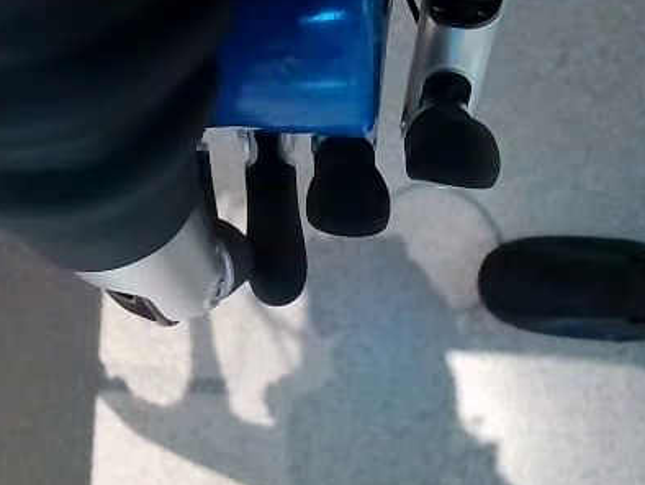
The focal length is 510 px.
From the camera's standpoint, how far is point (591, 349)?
1.369ft

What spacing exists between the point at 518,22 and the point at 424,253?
0.203 metres

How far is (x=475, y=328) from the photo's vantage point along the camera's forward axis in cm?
42.9

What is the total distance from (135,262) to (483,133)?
0.087 meters

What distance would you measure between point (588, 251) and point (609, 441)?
14.5 cm

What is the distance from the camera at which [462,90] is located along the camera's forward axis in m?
0.138

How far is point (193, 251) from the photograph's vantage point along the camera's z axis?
10.2 centimetres

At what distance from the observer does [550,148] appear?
1.409 ft

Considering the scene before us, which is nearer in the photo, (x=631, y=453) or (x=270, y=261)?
(x=270, y=261)

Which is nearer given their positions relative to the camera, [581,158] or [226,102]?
[226,102]

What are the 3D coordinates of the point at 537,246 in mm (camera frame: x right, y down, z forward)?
(168, 3, 420)

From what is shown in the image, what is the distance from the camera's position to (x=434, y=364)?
43.1 cm

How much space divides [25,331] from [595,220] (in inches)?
19.51

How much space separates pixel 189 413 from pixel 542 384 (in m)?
0.294

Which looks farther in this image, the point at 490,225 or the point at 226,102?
the point at 490,225

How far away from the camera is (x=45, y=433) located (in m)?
0.454

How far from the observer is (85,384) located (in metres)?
0.451

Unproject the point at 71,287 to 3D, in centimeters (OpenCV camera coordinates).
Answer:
(-22.5, 4.0, 44.8)

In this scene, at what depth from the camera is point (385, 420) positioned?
1.418ft

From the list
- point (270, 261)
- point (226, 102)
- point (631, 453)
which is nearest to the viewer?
point (226, 102)

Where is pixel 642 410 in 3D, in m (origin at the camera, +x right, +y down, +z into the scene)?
(0.239, 0.126, 0.409)

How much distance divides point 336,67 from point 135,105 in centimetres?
3.1

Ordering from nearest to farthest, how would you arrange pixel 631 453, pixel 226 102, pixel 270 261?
pixel 226 102 → pixel 270 261 → pixel 631 453
